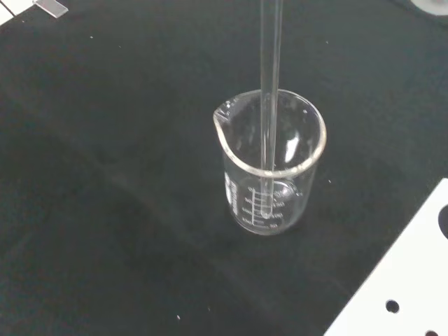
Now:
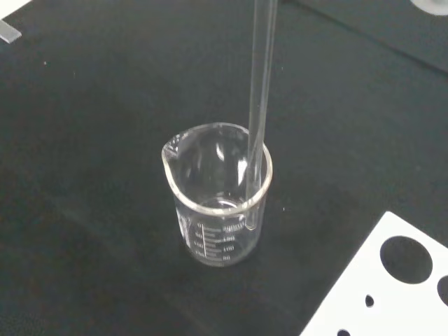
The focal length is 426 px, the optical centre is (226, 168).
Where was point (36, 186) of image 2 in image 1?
[85, 155]
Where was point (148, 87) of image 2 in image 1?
[192, 61]
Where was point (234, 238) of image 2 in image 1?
[283, 204]
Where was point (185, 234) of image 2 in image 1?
[232, 202]
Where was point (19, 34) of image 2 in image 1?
[66, 10]
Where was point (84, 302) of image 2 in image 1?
[134, 265]
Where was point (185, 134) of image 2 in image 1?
[235, 99]
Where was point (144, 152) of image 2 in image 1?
[189, 124]
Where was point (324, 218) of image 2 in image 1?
[371, 191]
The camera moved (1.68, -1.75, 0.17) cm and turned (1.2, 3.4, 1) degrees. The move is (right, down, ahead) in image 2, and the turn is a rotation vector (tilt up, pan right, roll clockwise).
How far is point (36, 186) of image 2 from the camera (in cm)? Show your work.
Match in image 1: (85, 155)
Lens distortion: small
Without the rotation = (85, 155) rotated by (-1.2, -3.4, -1) degrees = (56, 166)
Shift in x = 56 − 36 = 20 px
Pixels from centre = 56 − 226 = -170 px
Depth = (focal length × move right − pixels from centre × move ahead) / shift = (426 × 1.68 − (-170) × 0.17) / 20 = (715.68 − (-28.9)) / 20 = 744.58 / 20 = 37.2 cm
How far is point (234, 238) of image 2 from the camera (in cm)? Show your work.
Match in image 1: (283, 204)
Lens distortion: small
Without the rotation = (283, 204) rotated by (-1.2, -3.4, -1) degrees = (258, 212)
Shift in y = 212 − 238 = -26 px
Pixels from centre = 212 − 168 = 44 px
Depth = (focal length × move down − pixels from centre × move ahead) / shift = (426 × (-1.75) − 44 × 0.17) / (-26) = (-745.5 − 7.48) / (-26) = -752.98 / (-26) = 29.0 cm
